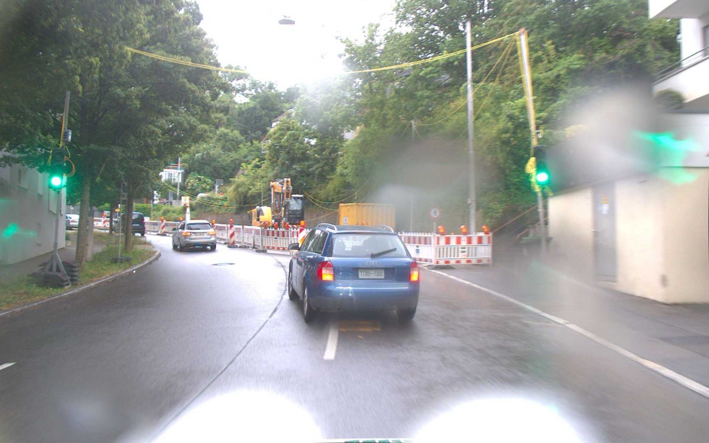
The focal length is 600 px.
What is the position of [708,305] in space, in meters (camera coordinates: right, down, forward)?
(6.09, 1.47, 10.44)

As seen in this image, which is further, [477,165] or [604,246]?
[477,165]

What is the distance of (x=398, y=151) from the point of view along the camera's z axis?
29587mm

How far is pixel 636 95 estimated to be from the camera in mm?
23412

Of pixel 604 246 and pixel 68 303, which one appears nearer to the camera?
pixel 68 303

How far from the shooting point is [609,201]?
1298cm

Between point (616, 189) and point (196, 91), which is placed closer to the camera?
point (616, 189)

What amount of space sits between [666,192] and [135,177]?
19.7 m

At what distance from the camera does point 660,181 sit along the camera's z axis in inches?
435

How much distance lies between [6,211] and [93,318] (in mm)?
11843

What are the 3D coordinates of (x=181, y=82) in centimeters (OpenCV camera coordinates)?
(-482, -346, 1604)

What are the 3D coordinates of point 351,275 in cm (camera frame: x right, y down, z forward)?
(-12, 73, 800)

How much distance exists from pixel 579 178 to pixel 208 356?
10.3 m

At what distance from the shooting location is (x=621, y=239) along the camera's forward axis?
488 inches

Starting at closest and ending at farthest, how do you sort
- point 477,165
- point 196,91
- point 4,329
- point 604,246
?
point 4,329, point 604,246, point 196,91, point 477,165

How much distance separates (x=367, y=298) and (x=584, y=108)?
58.7ft

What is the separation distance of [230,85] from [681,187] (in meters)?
12.9

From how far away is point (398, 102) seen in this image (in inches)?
1395

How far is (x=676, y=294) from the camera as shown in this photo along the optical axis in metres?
10.8

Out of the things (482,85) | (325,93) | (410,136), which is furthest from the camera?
(325,93)

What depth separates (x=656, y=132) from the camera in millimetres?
11061

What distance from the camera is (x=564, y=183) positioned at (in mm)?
15108

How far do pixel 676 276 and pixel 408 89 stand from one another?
26.1 meters
